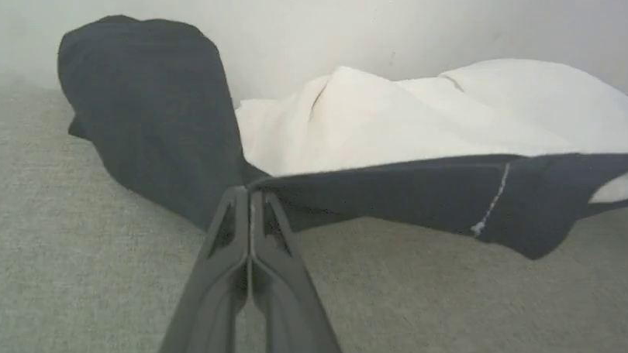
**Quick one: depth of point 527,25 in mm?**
466

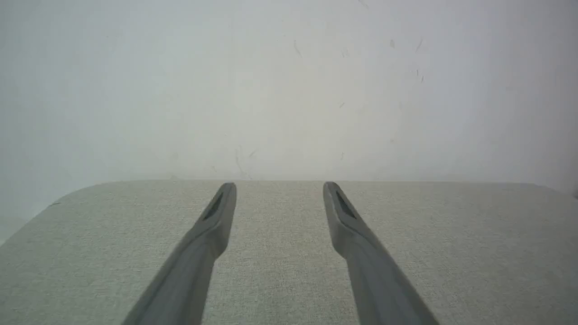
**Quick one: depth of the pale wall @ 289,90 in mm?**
482

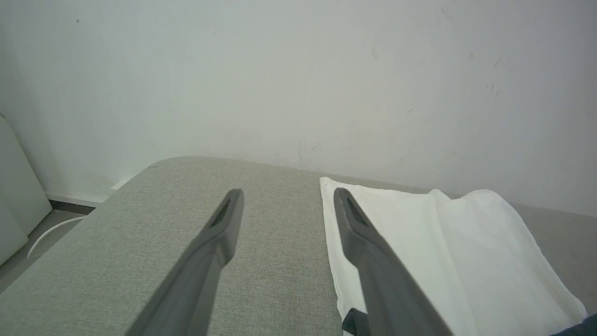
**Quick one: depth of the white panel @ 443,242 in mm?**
307

